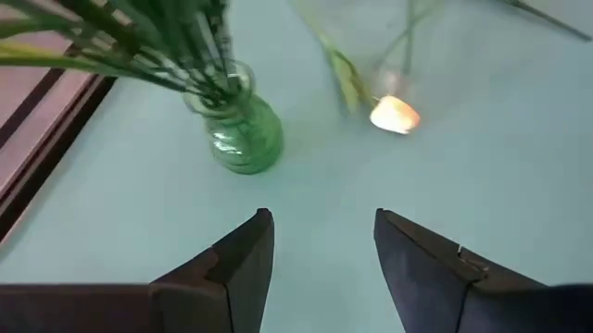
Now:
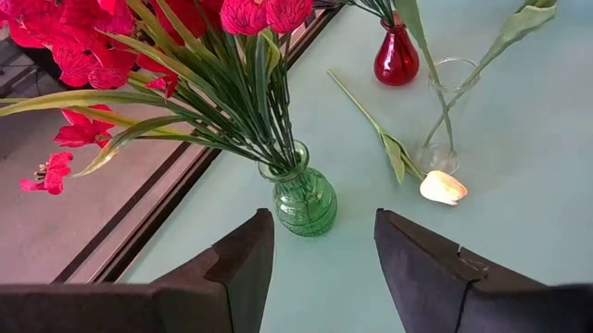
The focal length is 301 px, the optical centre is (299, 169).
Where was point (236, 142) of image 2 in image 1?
[149, 67]
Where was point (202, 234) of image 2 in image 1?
[116, 176]
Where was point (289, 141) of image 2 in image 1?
[227, 61]
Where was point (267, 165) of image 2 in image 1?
[197, 95]
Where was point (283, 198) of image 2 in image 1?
[219, 135]
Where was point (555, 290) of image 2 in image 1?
on the gripper
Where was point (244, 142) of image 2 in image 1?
[162, 67]
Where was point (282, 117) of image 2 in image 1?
[217, 27]
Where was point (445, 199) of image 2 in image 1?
[397, 128]
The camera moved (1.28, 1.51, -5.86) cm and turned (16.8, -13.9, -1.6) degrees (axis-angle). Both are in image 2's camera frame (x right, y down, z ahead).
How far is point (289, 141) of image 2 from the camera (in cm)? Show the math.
Match in image 1: (227, 61)
Lens distortion: small
Corrected for the turn = (227, 61) rotated by (-16.8, 13.9, 1.6) degrees = (305, 155)
Disparity in x = 305 - 289 = 16 px
Pixels from centre = 305 - 299 = 6 px
Depth = (focal length * move right - pixels from centre * move ahead) / disparity = (301 * 1.28 - 6 * (-5.86)) / 16 = (385.28 - (-35.16)) / 16 = 420.44 / 16 = 26.3 cm
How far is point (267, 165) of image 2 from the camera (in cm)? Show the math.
Match in image 1: (197, 95)
Lens distortion: small
Corrected for the turn = (197, 95) rotated by (-16.8, 13.9, 1.6) degrees = (276, 185)
Disparity in y = 185 - 165 = 20 px
Pixels from centre = 185 - 169 = 16 px
Depth = (focal length * move down - pixels from centre * move ahead) / disparity = (301 * 1.51 - 16 * (-5.86)) / 20 = (454.51 - (-93.76)) / 20 = 548.27 / 20 = 27.4 cm
